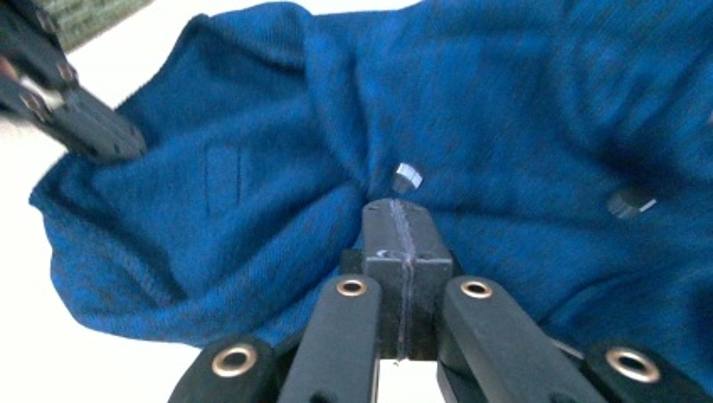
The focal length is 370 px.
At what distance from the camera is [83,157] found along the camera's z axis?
0.606 feet

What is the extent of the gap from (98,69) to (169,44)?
0.053 meters

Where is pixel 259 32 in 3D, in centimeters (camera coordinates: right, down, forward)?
(-5.4, -9.5, 20.6)

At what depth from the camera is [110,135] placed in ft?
0.602

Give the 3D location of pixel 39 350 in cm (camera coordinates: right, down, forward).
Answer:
(-14.6, 6.9, 16.7)

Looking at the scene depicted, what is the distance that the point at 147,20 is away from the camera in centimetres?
28.1

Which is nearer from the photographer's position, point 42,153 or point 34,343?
point 34,343

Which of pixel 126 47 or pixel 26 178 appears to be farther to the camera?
pixel 126 47

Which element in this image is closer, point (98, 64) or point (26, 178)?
point (26, 178)

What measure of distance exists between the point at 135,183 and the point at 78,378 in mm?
90

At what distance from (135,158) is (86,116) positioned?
2.8cm

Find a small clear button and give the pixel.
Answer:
(407, 178)

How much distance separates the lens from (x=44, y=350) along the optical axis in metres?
0.167

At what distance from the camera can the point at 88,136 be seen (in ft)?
0.587

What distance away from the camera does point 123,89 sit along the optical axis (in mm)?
244

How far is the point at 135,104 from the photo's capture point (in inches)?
8.53

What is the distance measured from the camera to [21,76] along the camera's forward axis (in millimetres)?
169

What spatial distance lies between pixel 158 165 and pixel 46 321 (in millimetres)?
91
